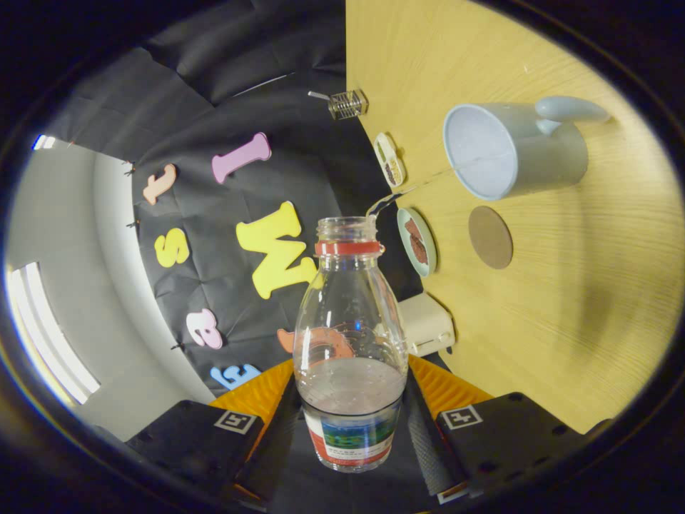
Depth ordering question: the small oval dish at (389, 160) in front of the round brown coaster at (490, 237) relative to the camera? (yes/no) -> no
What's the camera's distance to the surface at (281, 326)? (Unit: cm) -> About 93.0 centimetres from the camera.
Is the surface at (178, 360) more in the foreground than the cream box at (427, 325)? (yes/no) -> no
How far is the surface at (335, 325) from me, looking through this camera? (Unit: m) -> Around 0.089 metres.
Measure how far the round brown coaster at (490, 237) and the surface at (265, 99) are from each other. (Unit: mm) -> 1088 millimetres
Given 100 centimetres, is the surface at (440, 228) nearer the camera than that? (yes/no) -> yes
